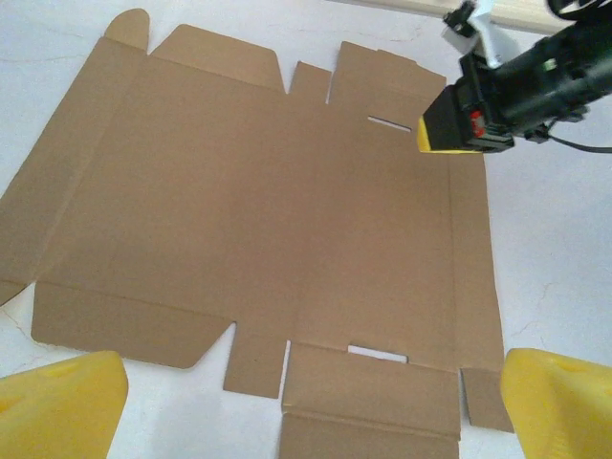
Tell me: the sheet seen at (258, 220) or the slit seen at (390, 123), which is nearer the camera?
the sheet
